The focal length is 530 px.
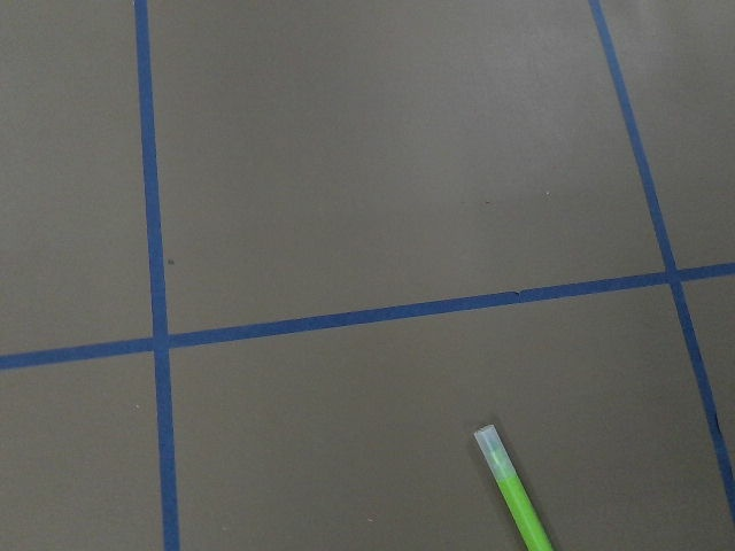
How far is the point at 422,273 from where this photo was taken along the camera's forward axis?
0.40 meters

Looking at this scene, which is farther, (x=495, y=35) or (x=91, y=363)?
(x=495, y=35)

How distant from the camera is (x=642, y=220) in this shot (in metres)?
0.43

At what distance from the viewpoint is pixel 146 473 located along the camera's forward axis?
35.3 cm

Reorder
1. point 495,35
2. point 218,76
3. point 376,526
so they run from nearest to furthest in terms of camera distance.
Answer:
point 376,526 → point 218,76 → point 495,35

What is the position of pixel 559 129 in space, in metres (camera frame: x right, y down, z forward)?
(0.160, -0.124, 0.443)

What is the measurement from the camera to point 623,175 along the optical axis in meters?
0.44

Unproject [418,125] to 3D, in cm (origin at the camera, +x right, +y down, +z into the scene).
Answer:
(4.1, -12.3, 42.9)

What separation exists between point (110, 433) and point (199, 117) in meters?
0.24

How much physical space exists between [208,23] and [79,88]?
112 mm

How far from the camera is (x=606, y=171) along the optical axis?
0.44 m

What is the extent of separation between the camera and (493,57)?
0.45 m

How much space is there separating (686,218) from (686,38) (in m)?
0.17

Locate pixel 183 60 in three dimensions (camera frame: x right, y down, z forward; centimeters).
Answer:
(-14.5, -17.1, 41.8)

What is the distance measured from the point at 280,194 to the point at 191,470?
0.671 feet

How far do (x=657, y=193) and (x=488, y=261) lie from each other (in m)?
0.16

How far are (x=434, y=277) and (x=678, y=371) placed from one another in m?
0.20

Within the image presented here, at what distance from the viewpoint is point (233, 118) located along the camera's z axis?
412 millimetres

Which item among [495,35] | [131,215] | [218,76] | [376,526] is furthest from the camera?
[495,35]

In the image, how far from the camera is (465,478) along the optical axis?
0.38 meters

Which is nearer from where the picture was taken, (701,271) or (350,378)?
(350,378)

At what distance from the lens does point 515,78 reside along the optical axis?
44.9 cm

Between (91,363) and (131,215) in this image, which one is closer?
(91,363)
